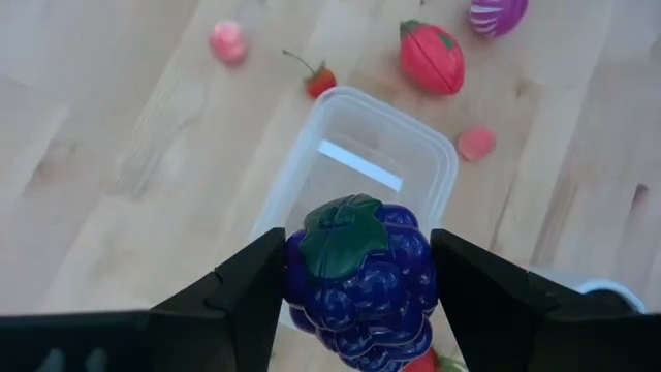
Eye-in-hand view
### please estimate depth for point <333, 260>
That's 89 millimeters.

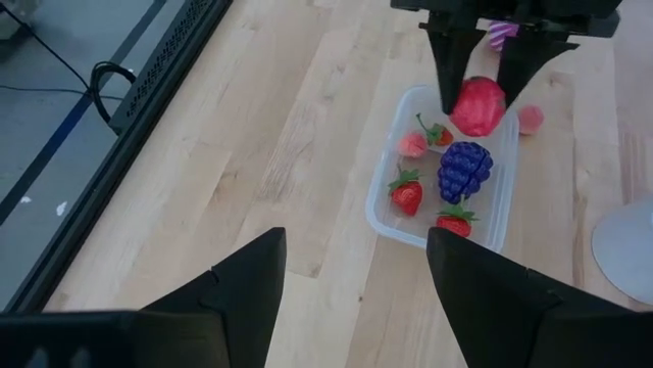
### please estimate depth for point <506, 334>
That's 67 millimeters.

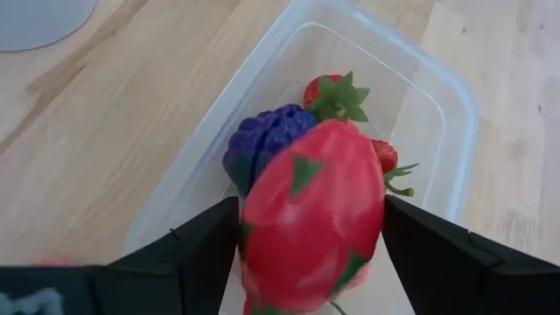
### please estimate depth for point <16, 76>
That's 148 millimeters.

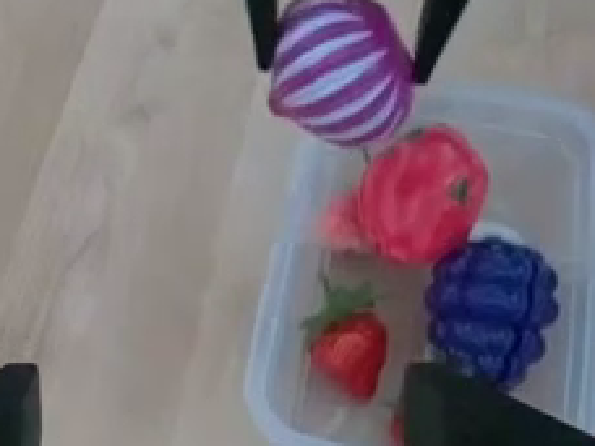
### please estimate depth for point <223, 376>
That's 359 millimeters.

